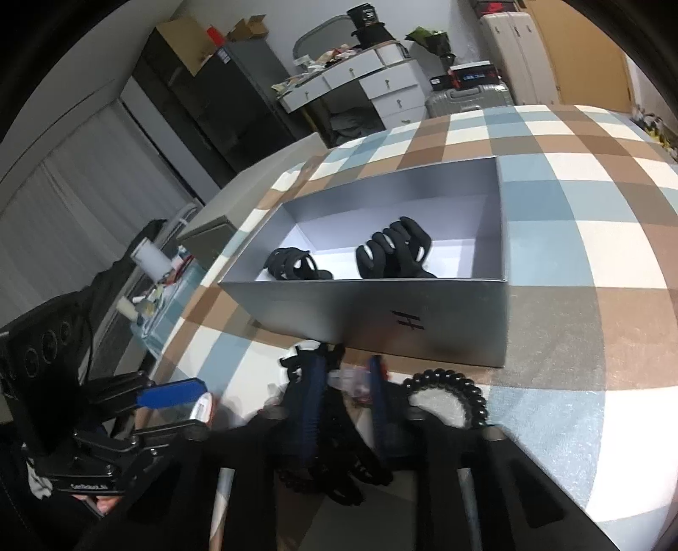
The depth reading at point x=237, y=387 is 192 millimeters.
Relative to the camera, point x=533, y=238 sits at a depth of 143 millimeters.
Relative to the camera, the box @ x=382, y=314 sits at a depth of 116 millimeters.
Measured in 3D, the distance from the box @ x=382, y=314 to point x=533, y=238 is 126 millimeters.
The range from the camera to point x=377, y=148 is 405 millimeters.
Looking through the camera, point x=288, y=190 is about 477 millimeters away.
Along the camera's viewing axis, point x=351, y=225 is 211 millimeters out.
